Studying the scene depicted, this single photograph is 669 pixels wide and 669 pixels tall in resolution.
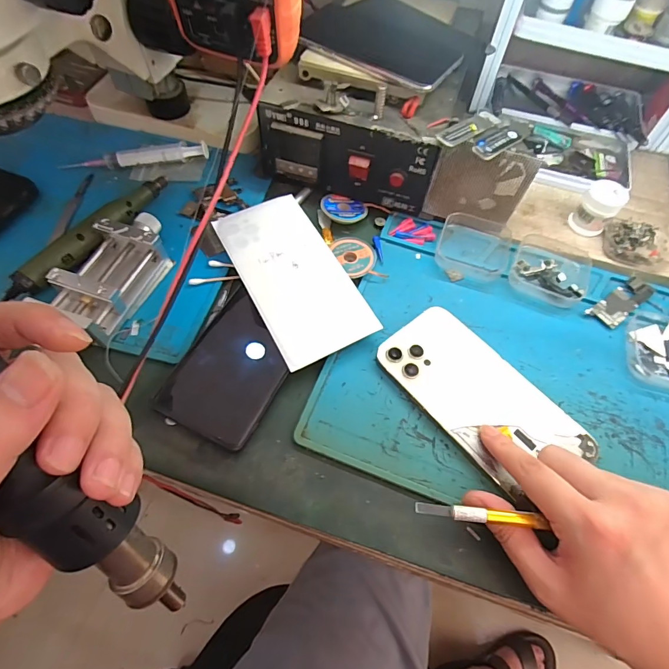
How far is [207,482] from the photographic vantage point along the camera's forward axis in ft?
0.88

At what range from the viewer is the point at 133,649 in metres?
0.81

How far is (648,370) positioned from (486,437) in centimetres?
15.7

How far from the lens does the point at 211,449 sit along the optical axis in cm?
27.8

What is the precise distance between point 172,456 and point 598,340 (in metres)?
0.35

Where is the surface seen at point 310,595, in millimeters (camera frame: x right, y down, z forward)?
(-25, 271, 410)

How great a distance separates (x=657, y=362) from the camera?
1.042 ft

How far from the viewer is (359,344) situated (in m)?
0.32

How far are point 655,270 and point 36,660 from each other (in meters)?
1.49

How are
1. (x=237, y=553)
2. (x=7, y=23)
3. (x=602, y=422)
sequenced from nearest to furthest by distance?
(x=7, y=23) < (x=602, y=422) < (x=237, y=553)

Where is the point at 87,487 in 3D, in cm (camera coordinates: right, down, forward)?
(-8.9, 5.5, 14.3)

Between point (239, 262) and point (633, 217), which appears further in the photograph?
point (633, 217)

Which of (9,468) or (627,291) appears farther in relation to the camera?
(627,291)

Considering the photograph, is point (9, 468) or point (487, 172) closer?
point (9, 468)

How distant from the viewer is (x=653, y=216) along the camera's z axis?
408 mm

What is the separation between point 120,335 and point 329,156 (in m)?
0.23

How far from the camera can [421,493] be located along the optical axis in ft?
0.88

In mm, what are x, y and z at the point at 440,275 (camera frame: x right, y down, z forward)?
(97, -54, 360)

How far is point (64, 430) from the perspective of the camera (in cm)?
14.2

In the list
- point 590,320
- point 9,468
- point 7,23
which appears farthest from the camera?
point 590,320

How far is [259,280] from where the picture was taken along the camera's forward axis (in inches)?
12.97

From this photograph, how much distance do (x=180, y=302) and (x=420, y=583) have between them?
38.9 cm

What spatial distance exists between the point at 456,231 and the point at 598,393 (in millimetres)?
186
